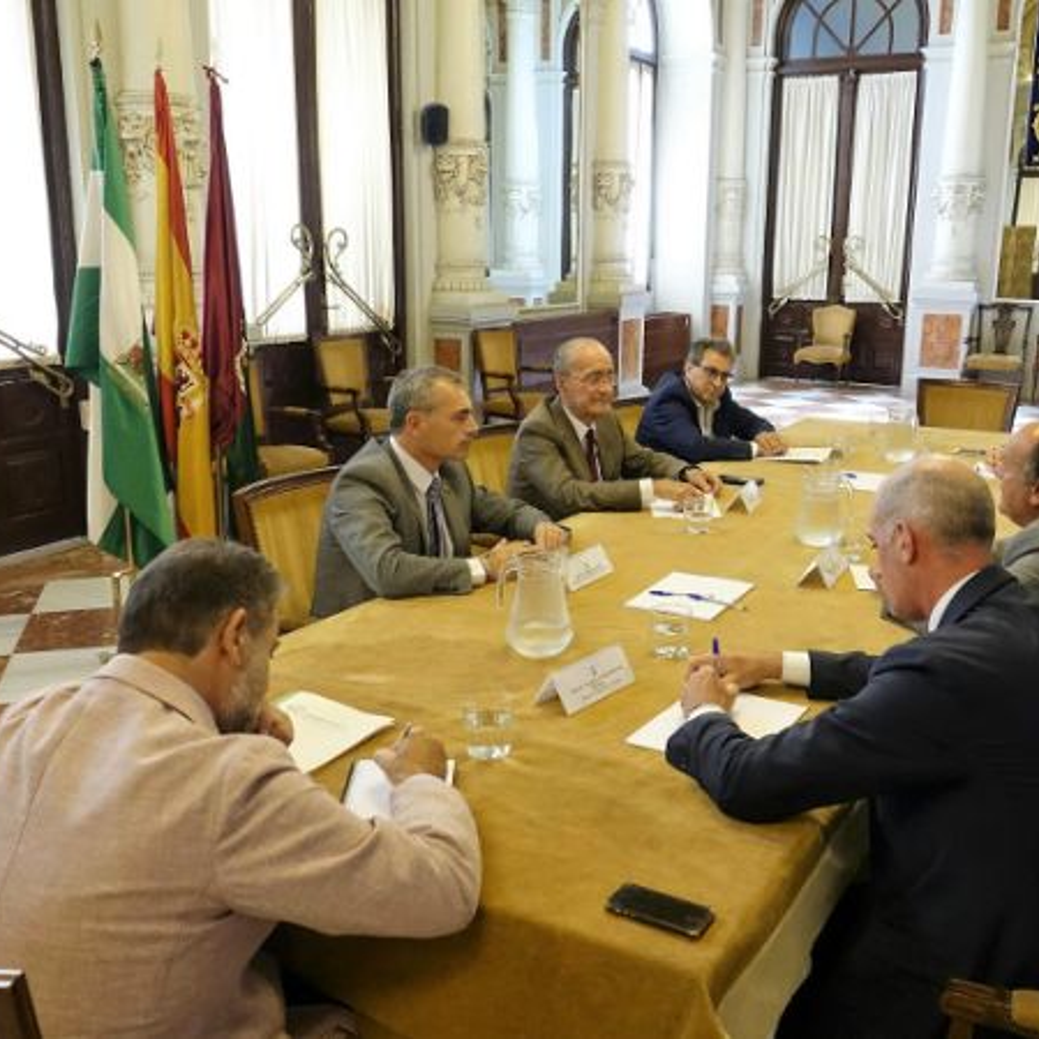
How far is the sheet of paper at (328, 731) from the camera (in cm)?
174.3
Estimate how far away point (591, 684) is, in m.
1.848
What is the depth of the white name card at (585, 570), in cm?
255.6
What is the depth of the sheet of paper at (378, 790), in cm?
151.4
